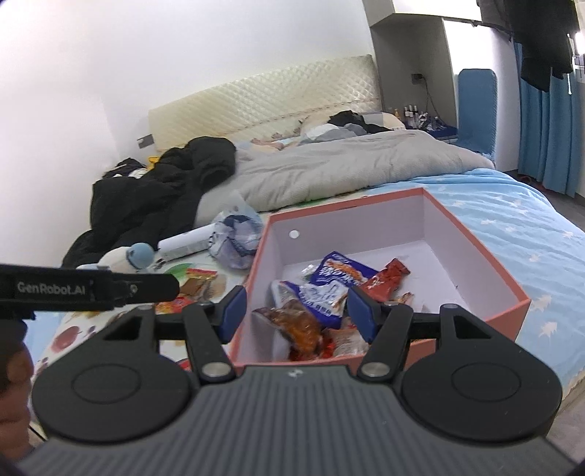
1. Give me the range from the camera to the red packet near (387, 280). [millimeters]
~404 mm.
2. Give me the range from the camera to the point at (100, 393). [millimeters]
~39 mm.
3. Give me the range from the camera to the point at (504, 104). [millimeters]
~1452 mm.
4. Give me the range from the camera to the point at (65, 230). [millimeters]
~1305 mm.
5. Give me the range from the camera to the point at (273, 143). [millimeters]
~1555 mm.
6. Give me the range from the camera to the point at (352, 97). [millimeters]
~1823 mm.
